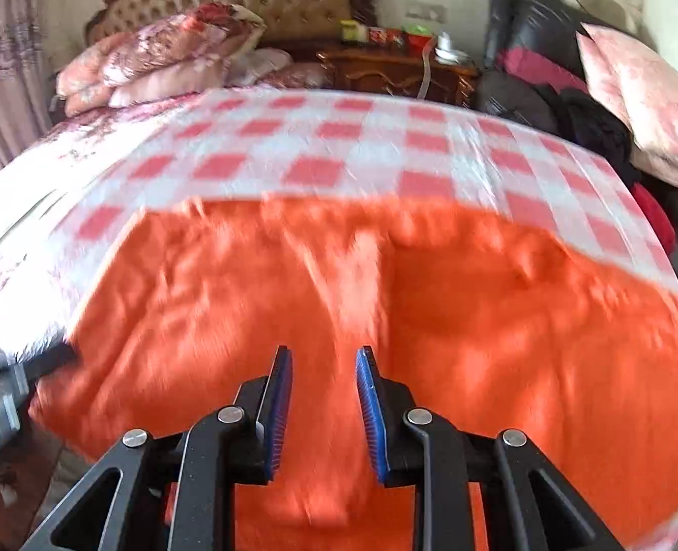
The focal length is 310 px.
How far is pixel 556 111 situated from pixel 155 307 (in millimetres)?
903

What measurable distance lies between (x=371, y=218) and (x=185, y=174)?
24.1cm

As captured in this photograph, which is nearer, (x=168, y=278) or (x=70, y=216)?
(x=168, y=278)

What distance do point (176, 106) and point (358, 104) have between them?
85.3cm

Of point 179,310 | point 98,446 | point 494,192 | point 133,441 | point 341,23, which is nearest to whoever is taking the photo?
point 133,441

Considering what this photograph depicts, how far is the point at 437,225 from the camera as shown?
214 mm

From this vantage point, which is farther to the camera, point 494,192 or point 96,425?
point 494,192

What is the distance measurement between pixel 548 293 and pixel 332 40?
1.483 metres

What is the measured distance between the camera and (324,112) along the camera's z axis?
42.9cm

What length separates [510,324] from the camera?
17.9 cm

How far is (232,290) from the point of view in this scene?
7.68 inches

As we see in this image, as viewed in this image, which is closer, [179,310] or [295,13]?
[179,310]

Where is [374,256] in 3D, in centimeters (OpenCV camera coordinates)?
(2.3, -1.2, 20.0)

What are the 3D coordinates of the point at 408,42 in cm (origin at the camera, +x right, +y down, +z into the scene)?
(29.1, -93.3, 98.2)

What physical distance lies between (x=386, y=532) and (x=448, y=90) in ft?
3.893

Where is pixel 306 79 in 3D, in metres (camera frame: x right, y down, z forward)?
(-0.118, -0.767, 1.051)

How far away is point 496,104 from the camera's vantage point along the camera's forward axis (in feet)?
1.912

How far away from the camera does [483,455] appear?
0.217ft

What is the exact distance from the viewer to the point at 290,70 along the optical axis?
1.138m

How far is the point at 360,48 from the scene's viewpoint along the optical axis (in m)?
0.990

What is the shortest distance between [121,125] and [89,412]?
1.205 meters

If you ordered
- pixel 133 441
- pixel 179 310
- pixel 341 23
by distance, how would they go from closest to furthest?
pixel 133 441, pixel 179 310, pixel 341 23

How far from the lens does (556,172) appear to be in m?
0.339
